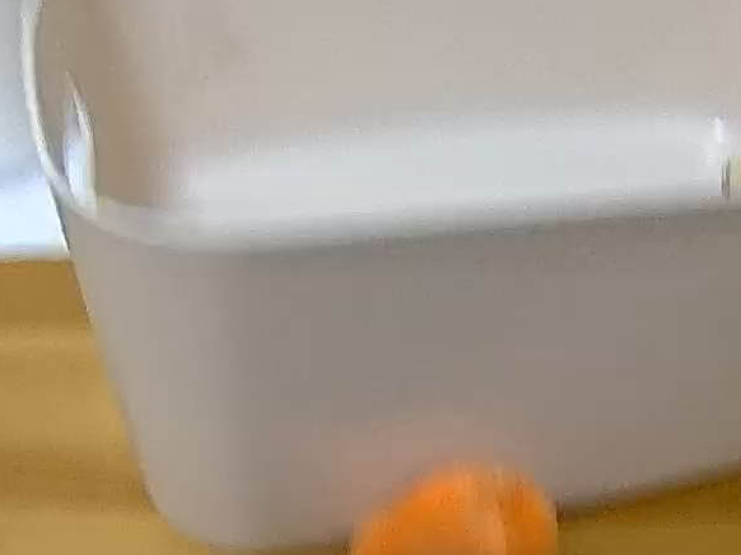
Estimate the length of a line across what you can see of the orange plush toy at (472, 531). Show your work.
Actual size ≈ 4.6 cm
Edges: (361, 524), (559, 538)
Size in pixels = √((559 − 361)² + (538 − 524)²) = 198 px
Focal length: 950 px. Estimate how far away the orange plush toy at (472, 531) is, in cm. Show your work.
Depth = focal length × actual size / size in pixels = 950 × 4.6 / 198 = 22.1 cm
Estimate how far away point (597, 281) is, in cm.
17.7
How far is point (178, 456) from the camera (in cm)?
20.5
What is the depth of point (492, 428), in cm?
20.7
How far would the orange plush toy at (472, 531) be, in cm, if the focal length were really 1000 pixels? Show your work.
Depth = focal length × actual size / size in pixels = 1000 × 4.6 / 198 = 23.2 cm
